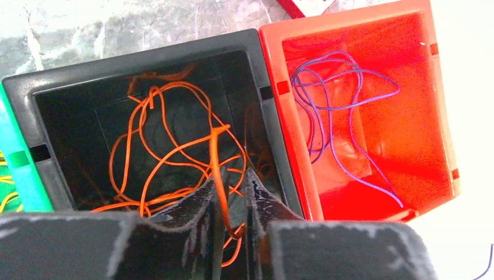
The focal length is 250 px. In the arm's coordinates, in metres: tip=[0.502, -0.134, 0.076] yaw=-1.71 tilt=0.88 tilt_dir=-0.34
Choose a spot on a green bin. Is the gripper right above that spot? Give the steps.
Green bin: at (17, 157)
Where the gripper would land: (236, 171)
Offset right in the picture ≈ -0.103 m
Offset up in the picture ≈ 0.011 m
Picture right, in the arm's axes = (cos(yaw), sin(yaw)) = (cos(-1.71), sin(-1.71)) = (-0.139, -0.990)
Picture up, in the arm's axes = (-sin(yaw), cos(yaw)) = (0.990, -0.139)
Move = offset right × picture right + offset up × picture up = -0.103 × (-0.139, -0.990) + 0.011 × (0.990, -0.139) = (0.025, 0.100) m
Target = tip + move = (0.502, -0.134) + (0.025, 0.100) = (0.527, -0.034) m
Length of the move = √(0.025² + 0.100²) = 0.103 m
Lined up (within 0.02 m)? 0.103 ≥ 0.02, so no
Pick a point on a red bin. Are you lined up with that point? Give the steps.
Red bin: at (431, 116)
Where the gripper would land: (236, 171)
Offset right in the picture ≈ 0.137 m
Offset up in the picture ≈ 0.035 m
Picture right, in the arm's axes = (cos(yaw), sin(yaw)) = (cos(-1.71), sin(-1.71)) = (-0.139, -0.990)
Picture up, in the arm's axes = (-sin(yaw), cos(yaw)) = (0.990, -0.139)
Move = offset right × picture right + offset up × picture up = 0.137 × (-0.139, -0.990) + 0.035 × (0.990, -0.139) = (0.016, -0.140) m
Target = tip + move = (0.502, -0.134) + (0.016, -0.140) = (0.518, -0.274) m
Length of the move = √(0.016² + (-0.140)²) = 0.141 m
Lined up (within 0.02 m)? 0.141 ≥ 0.02, so no
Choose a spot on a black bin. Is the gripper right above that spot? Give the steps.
Black bin: at (145, 55)
Where the gripper would land: (236, 171)
Offset right in the picture ≈ -0.049 m
Offset up in the picture ≈ 0.060 m
Picture right, in the arm's axes = (cos(yaw), sin(yaw)) = (cos(-1.71), sin(-1.71)) = (-0.139, -0.990)
Picture up, in the arm's axes = (-sin(yaw), cos(yaw)) = (0.990, -0.139)
Move = offset right × picture right + offset up × picture up = -0.049 × (-0.139, -0.990) + 0.060 × (0.990, -0.139) = (0.066, 0.040) m
Target = tip + move = (0.502, -0.134) + (0.066, 0.040) = (0.568, -0.094) m
Length of the move = √(0.066² + 0.040²) = 0.077 m
Lined up (within 0.02 m)? 0.077 ≥ 0.02, so no
